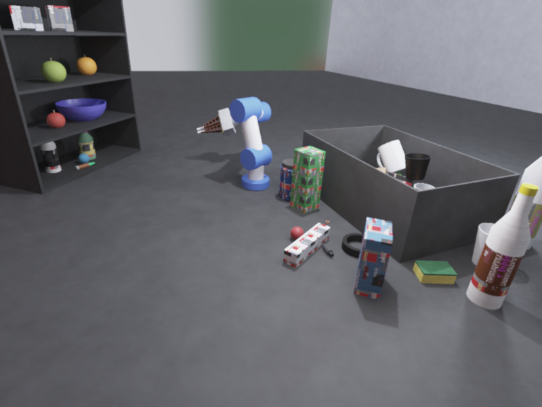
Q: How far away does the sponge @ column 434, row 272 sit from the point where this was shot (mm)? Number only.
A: 881
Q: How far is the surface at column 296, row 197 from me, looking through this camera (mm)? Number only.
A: 1213
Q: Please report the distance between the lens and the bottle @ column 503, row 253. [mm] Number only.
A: 754
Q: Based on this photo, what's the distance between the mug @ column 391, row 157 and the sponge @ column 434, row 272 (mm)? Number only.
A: 527
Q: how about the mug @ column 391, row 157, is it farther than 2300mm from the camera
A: no
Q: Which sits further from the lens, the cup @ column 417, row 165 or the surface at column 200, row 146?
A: surface at column 200, row 146
